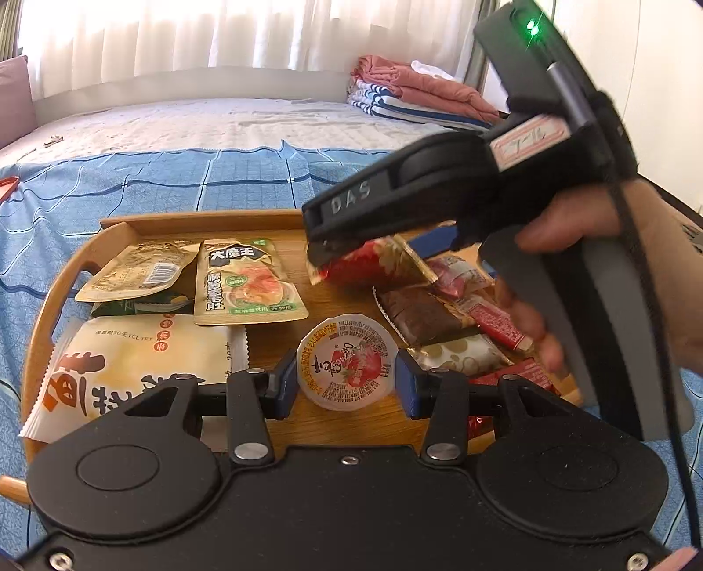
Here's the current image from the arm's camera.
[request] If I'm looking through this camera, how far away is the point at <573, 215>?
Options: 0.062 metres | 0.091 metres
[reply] 0.091 metres
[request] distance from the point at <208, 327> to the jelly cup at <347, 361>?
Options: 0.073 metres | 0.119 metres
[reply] 0.073 metres
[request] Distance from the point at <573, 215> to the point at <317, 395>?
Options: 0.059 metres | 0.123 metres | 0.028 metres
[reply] 0.123 metres
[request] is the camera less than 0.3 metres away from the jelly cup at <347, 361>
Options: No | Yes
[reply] Yes
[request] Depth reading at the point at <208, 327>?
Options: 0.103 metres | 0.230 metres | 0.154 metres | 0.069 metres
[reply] 0.154 metres
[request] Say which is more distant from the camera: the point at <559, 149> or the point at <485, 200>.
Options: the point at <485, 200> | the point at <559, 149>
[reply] the point at <485, 200>
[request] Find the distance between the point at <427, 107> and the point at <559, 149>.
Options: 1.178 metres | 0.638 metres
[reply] 1.178 metres
